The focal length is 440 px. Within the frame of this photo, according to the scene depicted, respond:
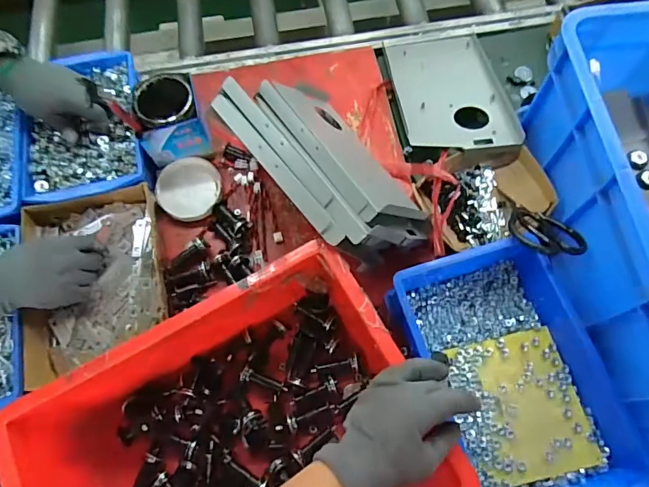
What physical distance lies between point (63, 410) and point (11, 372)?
0.10 m

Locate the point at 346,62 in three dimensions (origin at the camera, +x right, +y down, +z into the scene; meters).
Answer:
(0.038, -0.318, 0.776)

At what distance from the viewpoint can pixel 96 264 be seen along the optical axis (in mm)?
617

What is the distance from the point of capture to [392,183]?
2.215 feet

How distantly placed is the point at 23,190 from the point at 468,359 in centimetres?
66.8

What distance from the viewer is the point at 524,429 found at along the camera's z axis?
0.54 metres

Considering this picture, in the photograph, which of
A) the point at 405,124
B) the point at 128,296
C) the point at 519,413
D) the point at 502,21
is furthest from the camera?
the point at 502,21

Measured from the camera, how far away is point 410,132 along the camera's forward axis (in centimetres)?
69.0

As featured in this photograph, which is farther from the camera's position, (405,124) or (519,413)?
(405,124)

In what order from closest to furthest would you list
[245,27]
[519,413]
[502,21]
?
1. [519,413]
2. [502,21]
3. [245,27]

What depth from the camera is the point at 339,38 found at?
2.700 ft

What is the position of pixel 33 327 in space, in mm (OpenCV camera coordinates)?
(-389, 112, 585)

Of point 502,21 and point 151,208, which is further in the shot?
point 502,21

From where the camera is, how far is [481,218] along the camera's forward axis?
0.66 m

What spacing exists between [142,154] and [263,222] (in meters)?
0.20

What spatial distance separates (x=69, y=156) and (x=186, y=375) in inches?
15.31

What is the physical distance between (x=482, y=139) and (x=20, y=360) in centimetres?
69.9

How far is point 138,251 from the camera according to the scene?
64.7 centimetres

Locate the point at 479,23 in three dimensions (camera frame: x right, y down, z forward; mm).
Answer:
(283, -401, 810)

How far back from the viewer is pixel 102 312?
24.33 inches

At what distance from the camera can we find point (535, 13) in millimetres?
800

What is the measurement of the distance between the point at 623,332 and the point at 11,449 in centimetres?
66.8
